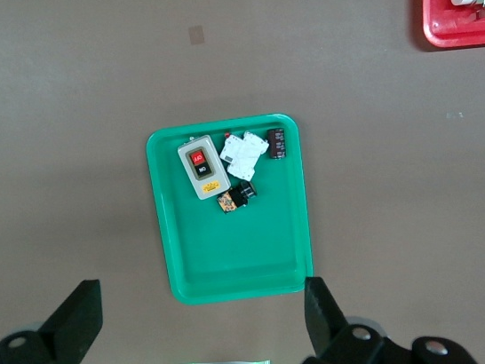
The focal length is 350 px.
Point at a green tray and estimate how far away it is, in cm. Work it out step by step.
Pixel: (250, 252)
Edges: (219, 120), (244, 297)
Apparent size = √((244 − 219)² + (297 − 120)²) = 179 px
Physical size ≈ 32.9 cm
Distance from the camera = focal length × physical size ÷ apparent size = 350 × 32.9 ÷ 179 = 64.3 cm
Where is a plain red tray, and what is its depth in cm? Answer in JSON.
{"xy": [449, 27], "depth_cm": 58.5}
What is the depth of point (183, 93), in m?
0.605
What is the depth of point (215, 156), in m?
0.574
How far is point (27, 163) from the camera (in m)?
0.627
